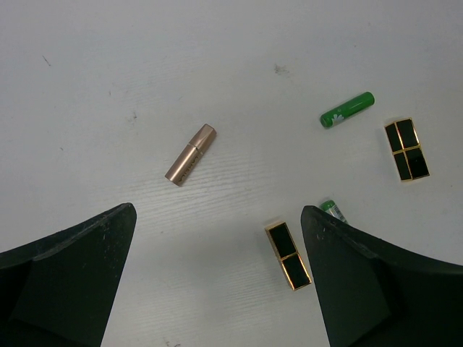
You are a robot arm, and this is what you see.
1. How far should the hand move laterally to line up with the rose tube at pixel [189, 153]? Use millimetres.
40 millimetres left
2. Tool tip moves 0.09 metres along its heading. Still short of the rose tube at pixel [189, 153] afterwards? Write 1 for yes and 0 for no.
1
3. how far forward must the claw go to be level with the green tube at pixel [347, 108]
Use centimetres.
roughly 20.1 centimetres
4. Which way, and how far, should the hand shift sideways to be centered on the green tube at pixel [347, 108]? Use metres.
0.149 metres right
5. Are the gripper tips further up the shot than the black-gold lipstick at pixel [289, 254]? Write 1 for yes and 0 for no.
1
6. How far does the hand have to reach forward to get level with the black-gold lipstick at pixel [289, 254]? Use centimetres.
roughly 5.3 centimetres
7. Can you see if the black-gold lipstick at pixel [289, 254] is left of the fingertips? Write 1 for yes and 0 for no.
0
